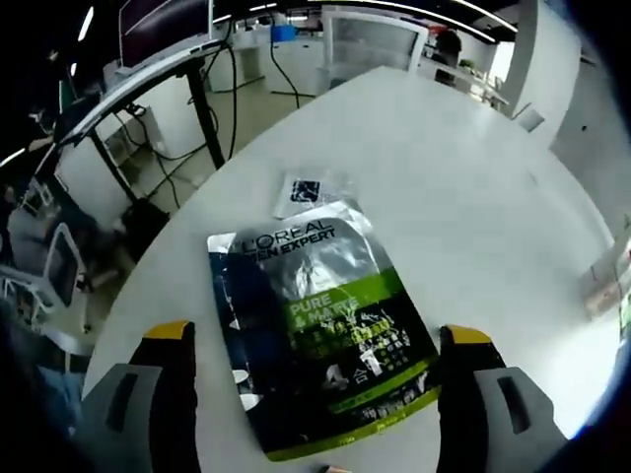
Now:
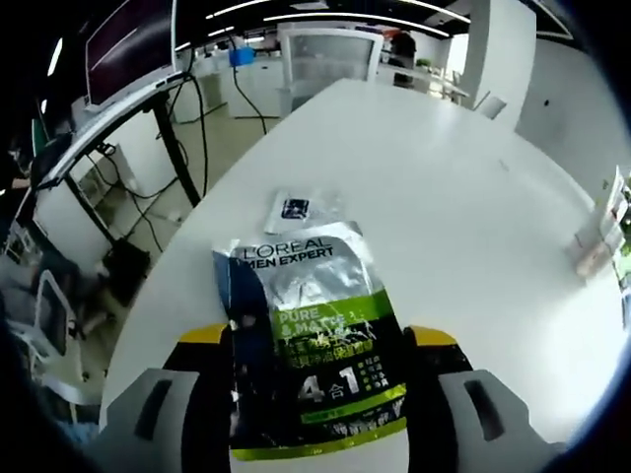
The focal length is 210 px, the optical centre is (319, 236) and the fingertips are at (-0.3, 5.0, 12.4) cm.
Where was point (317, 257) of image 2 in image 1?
[320, 241]
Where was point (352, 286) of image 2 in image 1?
[359, 266]
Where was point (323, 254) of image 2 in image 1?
[326, 237]
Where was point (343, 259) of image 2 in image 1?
[347, 240]
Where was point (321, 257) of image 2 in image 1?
[324, 240]
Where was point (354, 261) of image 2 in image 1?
[358, 240]
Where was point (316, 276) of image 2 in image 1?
[322, 260]
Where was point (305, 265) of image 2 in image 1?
[308, 250]
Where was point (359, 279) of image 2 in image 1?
[365, 258]
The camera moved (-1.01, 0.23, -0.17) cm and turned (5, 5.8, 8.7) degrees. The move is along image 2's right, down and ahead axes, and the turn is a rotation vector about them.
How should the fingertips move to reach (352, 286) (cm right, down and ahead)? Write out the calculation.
Same point in image 1: (359, 266)
Lens distortion: small
With the camera's turn undone = (359, 266) rotated by (-5, -5.8, -8.7) degrees = (343, 279)
Disparity in x = 343 − 352 = -9 px, too small to triangulate
Depth by eye ≈ 13.3 cm
Right of the camera = (x − centre x) × depth / focal length = (352 − 319) × 13.3 / 210 = 2.1 cm
Down from the camera = (y − centre y) × depth / focal length = (286 − 236) × 13.3 / 210 = 3.2 cm
From the fingertips = (right, down, depth) − fingertips = (2.1, 3.2, 13.3) − (-0.3, 5.0, 12.4) = (2.4, -1.8, 0.9) cm
Between the fingers? maybe
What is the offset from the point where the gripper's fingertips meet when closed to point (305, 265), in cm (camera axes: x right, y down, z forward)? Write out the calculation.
Same point in image 1: (308, 250)
Lens distortion: small
With the camera's turn undone = (308, 250) rotated by (-5, -5.8, -8.7) degrees = (290, 272)
Disparity in x = 290 − 305 = -15 px
Pixels from centre = 290 − 319 = -29 px
Depth = (focal length × move right − pixels from centre × move ahead) / disparity = (210 × (-1.01) − (-29) × (-0.17)) / (-15) = (-212.1 − 4.93) / (-15) = -217.03 / (-15) = 14.5 cm
Right of the camera = (x − centre x) × depth / focal length = (305 − 319) × 14.5 / 210 = -1.0 cm
Down from the camera = (y − centre y) × depth / focal length = (265 − 236) × 14.5 / 210 = 2.0 cm
From the fingertips = (right, down, depth) − fingertips = (-1.0, 2.0, 14.5) − (-0.3, 5.0, 12.4) = (-0.7, -3.0, 2.1) cm
Between the fingers? no
